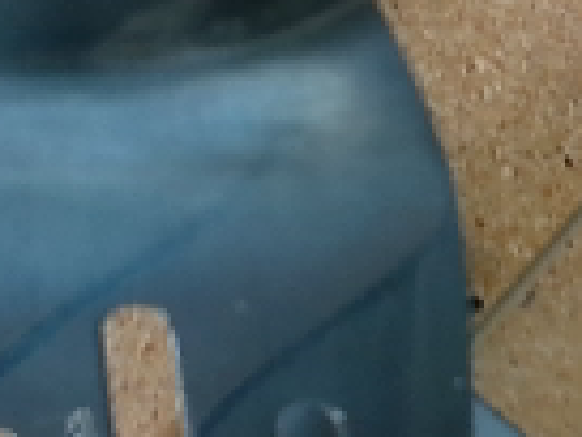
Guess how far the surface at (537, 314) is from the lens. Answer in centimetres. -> Roughly 25.6 centimetres
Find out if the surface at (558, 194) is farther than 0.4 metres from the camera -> No
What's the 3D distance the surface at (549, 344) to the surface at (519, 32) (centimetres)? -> Roughly 6.2 centimetres
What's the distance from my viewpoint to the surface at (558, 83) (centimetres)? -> Roughly 24.7 centimetres
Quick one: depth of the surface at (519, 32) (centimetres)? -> Roughly 24.4 centimetres
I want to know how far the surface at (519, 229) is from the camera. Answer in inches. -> Roughly 9.9 inches
